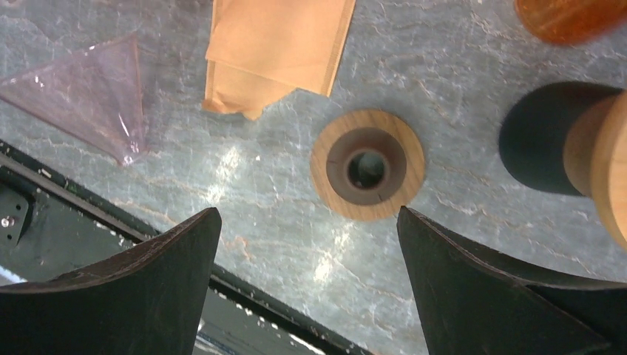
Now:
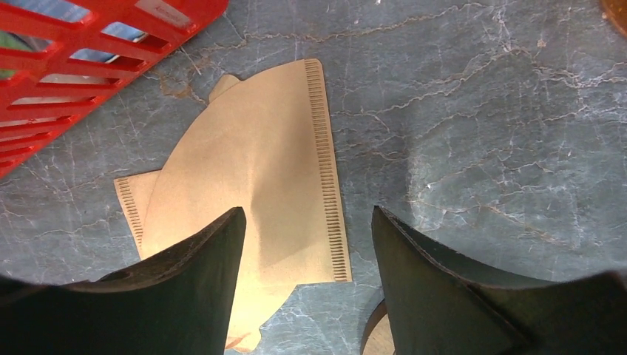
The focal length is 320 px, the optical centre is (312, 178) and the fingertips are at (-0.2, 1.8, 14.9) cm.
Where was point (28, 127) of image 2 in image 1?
out of view
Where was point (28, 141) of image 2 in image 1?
out of view
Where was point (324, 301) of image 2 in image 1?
[307, 104]
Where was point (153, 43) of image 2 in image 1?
out of view
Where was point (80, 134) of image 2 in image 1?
out of view
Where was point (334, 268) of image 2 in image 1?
[323, 85]
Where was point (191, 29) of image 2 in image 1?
out of view
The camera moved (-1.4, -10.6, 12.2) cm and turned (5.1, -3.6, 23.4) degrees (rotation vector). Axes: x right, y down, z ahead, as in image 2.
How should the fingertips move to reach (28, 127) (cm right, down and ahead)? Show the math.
In image 1: out of view, so can't triangulate
Depth by eye ~ 13.1 cm
Right of the camera ~ -11.8 cm
Down from the camera ~ -2.1 cm
From the fingertips = (right, down, depth) - fingertips = (-11.8, -2.1, 13.1) - (-0.2, 1.8, 14.9) = (-11.6, -3.9, -1.8) cm
Between the fingers? no
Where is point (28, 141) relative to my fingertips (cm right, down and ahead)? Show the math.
In image 1: out of view, so can't triangulate
Depth by eye ~ 14.6 cm
Right of the camera = (x - centre x) * depth / focal length = (28 - 312) * 14.6 / 320 = -13.0 cm
Down from the camera = (y - centre y) * depth / focal length = (141 - 178) * 14.6 / 320 = -1.7 cm
From the fingertips = (right, down, depth) - fingertips = (-13.0, -1.7, 14.6) - (-0.2, 1.8, 14.9) = (-12.8, -3.5, -0.3) cm
Between the fingers? no
